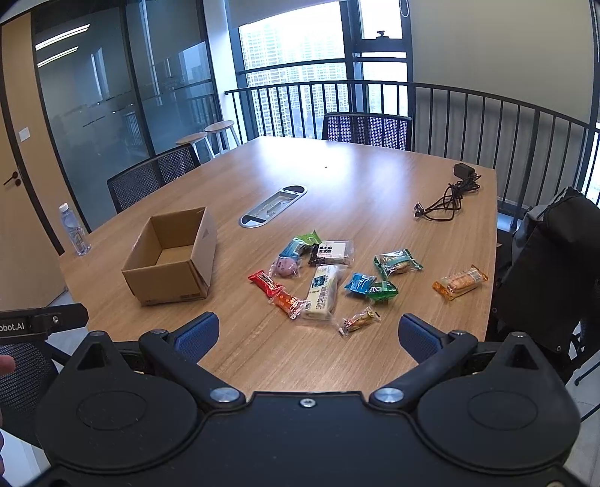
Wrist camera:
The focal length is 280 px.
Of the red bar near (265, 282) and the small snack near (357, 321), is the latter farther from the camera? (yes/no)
No.
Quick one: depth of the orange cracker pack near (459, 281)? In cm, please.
44.5 cm.
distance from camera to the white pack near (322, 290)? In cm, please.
46.3 cm.
